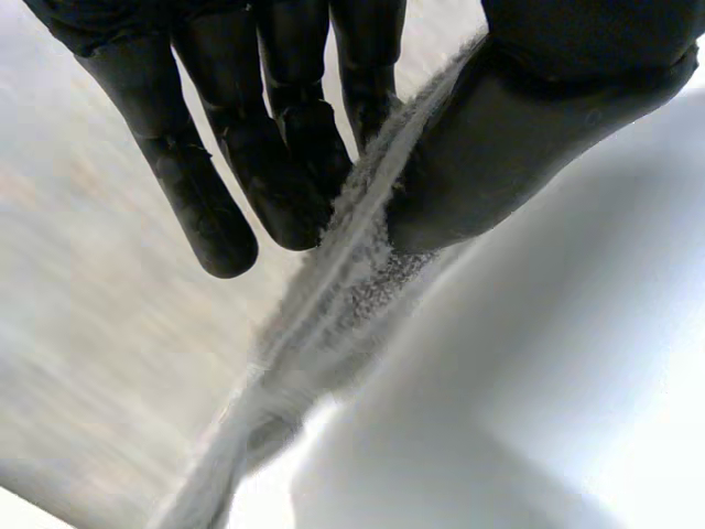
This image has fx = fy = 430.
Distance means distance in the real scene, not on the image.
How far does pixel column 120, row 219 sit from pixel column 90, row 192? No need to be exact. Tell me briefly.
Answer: About 45mm.
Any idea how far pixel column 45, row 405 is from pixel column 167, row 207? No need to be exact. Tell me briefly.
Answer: Close to 276mm.
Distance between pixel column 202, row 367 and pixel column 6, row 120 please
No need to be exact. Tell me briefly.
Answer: Roughly 363mm in a straight line.
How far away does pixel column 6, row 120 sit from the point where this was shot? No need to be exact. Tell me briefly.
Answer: Around 482mm.
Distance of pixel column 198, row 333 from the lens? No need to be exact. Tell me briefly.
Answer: 565mm, roughly.
